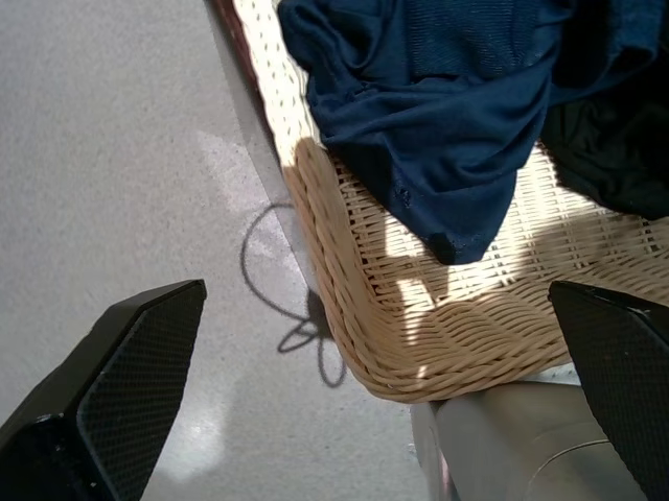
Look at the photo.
| pixel x=228, y=477 z distance from camera | 25.0 inches. |
| nearer the camera, pixel x=423, y=233 or pixel x=44, y=138 | Pixel x=423, y=233. |
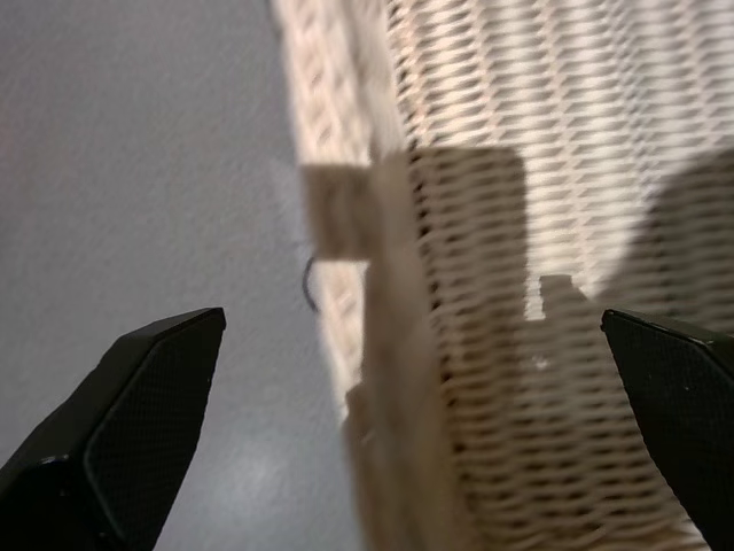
| pixel x=112, y=93 z distance from camera | 23.0 inches. |
| nearer the camera, pixel x=150, y=466 or pixel x=265, y=74 | Pixel x=150, y=466. |
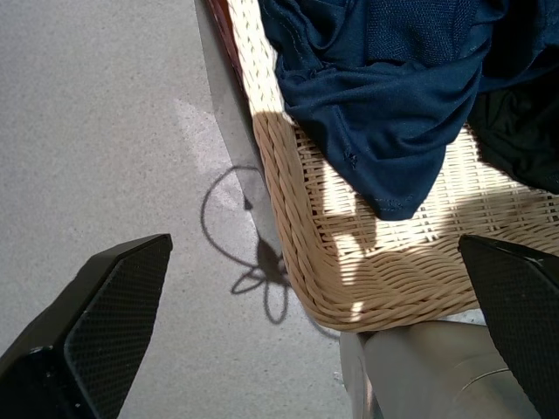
| pixel x=175, y=383 z distance from camera | 24.9 inches. |
| nearer the camera, pixel x=524, y=300 or pixel x=229, y=154 | Pixel x=524, y=300. |
